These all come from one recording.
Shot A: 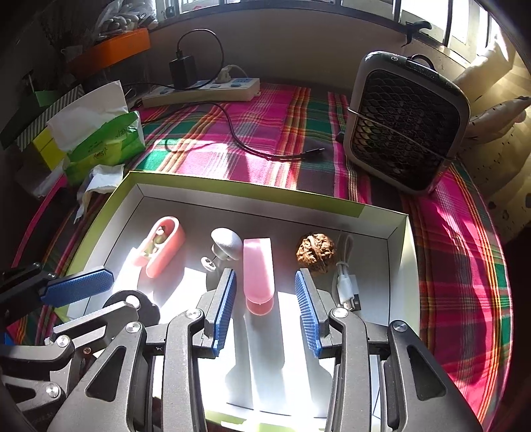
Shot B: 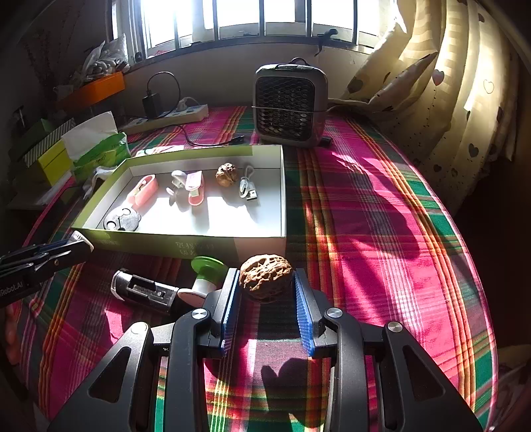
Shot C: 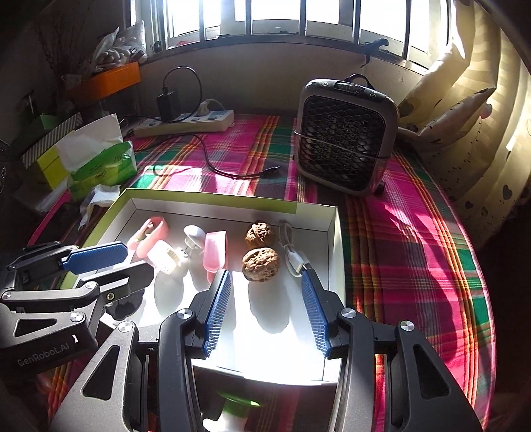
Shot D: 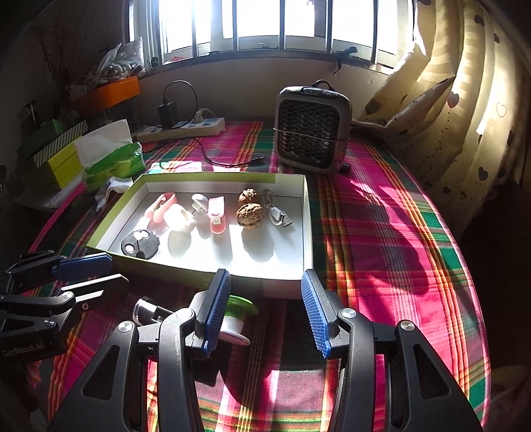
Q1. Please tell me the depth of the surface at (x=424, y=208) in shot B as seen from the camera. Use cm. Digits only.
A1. 21.0

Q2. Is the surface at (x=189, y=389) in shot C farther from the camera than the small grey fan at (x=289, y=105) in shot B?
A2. Nope

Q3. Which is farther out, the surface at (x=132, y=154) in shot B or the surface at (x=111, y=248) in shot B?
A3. surface at (x=132, y=154) in shot B

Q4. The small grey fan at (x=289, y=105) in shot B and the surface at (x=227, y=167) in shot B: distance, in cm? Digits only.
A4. 13.6

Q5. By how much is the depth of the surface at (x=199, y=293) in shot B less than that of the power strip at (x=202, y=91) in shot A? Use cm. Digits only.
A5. 18.6

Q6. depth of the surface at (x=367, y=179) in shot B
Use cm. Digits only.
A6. 25.1

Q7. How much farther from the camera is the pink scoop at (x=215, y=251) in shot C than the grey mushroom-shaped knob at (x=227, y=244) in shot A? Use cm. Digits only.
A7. 3.3

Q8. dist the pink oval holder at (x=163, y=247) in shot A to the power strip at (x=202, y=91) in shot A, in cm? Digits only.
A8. 31.4

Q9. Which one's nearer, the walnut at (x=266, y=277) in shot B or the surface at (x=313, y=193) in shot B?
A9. walnut at (x=266, y=277) in shot B

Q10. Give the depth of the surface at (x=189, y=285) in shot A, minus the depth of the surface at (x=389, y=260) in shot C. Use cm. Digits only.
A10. -4.5

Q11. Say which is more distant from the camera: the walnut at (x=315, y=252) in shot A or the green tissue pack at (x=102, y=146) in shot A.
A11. green tissue pack

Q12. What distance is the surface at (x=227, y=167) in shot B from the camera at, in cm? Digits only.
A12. 22.7

